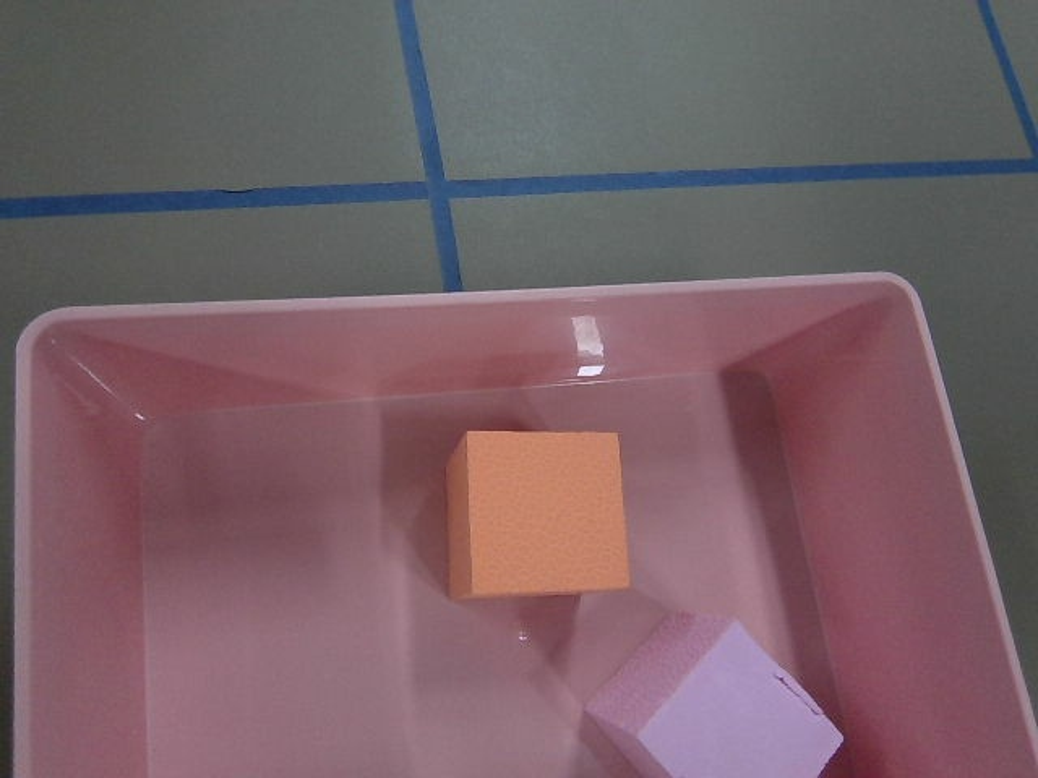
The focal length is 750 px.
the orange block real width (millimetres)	74
